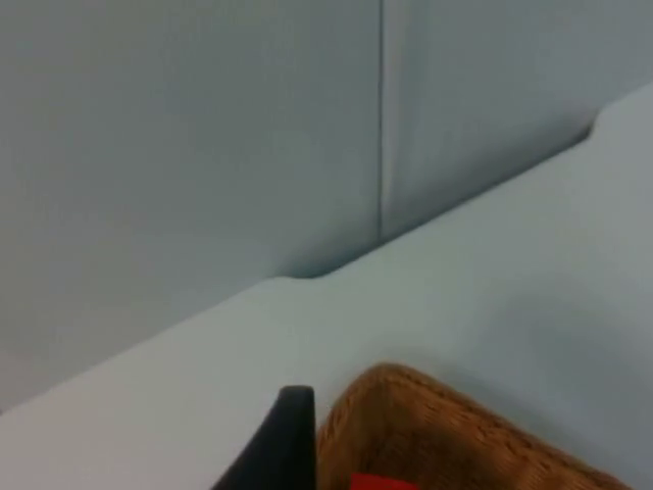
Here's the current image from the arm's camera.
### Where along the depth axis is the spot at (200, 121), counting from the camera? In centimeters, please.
roughly 42.6 centimeters

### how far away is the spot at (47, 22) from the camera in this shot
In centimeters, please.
roughly 32.5 centimeters

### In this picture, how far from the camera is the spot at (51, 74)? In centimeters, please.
roughly 34.7 centimeters

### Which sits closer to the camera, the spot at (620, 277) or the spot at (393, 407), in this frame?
the spot at (393, 407)

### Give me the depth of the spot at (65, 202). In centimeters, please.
roughly 41.8 centimeters

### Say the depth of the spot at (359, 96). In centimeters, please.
roughly 49.1 centimeters

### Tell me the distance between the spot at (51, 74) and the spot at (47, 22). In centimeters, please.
roughly 3.1 centimeters

